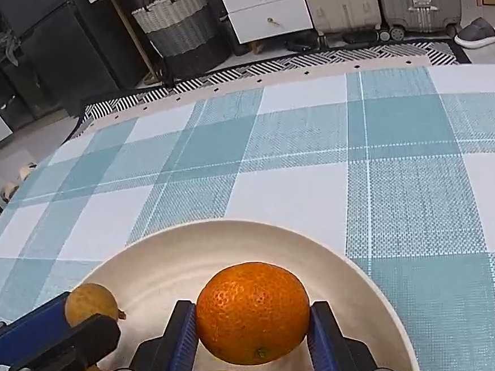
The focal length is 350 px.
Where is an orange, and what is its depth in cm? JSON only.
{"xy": [252, 312], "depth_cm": 10.7}
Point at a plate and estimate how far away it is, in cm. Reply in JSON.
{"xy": [167, 266], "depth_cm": 19.0}
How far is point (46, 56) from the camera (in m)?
1.57
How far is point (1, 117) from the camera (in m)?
2.14
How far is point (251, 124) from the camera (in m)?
0.28
